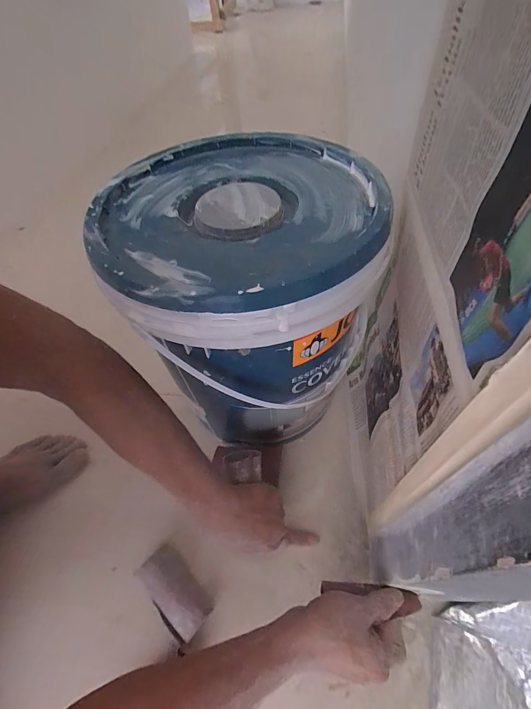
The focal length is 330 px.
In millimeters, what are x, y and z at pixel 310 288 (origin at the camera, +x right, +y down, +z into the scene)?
(34, -51, 250)

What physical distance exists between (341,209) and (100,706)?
1.537 feet

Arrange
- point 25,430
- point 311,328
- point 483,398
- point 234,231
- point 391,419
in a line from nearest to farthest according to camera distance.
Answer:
point 483,398, point 311,328, point 234,231, point 391,419, point 25,430

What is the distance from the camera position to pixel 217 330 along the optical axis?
0.267 m

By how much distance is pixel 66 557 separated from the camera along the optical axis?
475 mm

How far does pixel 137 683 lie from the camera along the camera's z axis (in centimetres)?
28.0

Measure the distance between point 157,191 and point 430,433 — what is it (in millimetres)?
369

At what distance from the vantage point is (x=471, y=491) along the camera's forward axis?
19.5 centimetres

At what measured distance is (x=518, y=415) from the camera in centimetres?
15.8

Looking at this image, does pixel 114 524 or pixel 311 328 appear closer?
pixel 311 328

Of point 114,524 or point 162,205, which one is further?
point 114,524

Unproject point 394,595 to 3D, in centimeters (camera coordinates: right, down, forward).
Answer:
(13.3, 24.8, 35.0)

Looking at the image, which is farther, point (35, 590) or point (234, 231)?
point (35, 590)

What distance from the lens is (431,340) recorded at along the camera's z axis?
25.5 centimetres

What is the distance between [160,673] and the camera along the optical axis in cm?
28.6

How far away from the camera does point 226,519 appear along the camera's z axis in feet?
1.169

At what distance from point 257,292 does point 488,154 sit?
162 millimetres

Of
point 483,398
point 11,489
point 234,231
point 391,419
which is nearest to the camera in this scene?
point 483,398

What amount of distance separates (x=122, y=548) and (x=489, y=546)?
1.629 feet

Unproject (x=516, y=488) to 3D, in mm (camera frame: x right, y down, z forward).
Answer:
(116, 62, 155)

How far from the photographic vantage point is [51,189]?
1924 mm

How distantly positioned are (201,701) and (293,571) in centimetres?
20.6

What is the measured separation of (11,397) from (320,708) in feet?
2.133
